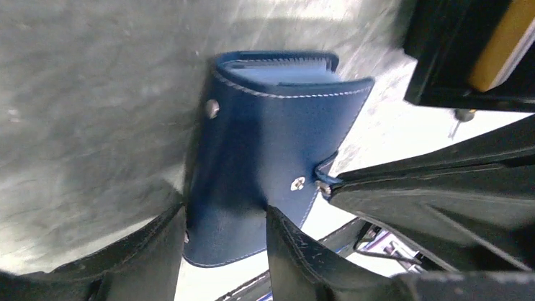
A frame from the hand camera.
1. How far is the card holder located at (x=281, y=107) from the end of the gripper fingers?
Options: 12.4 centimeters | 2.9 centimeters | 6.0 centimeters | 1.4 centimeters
6.0 centimeters
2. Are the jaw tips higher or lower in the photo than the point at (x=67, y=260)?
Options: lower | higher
higher
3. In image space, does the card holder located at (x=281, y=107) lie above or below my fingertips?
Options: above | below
above
